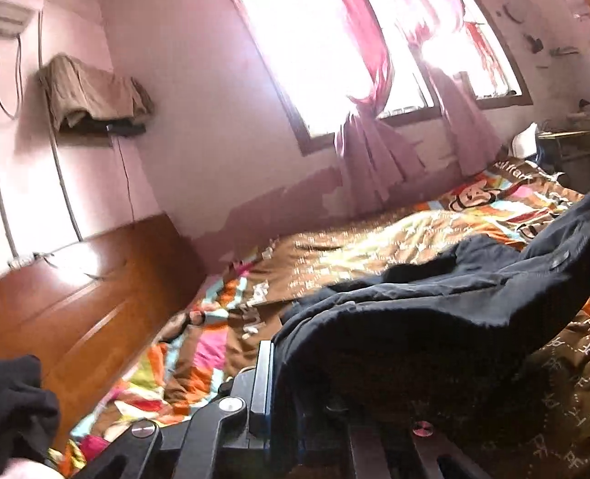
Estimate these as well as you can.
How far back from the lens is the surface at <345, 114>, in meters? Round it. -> 1.50
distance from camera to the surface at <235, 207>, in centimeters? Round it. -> 164
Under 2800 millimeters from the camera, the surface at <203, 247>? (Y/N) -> Y
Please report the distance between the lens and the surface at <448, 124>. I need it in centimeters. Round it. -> 143
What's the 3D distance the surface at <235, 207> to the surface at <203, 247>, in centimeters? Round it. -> 33
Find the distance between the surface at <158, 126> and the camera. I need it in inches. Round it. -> 61
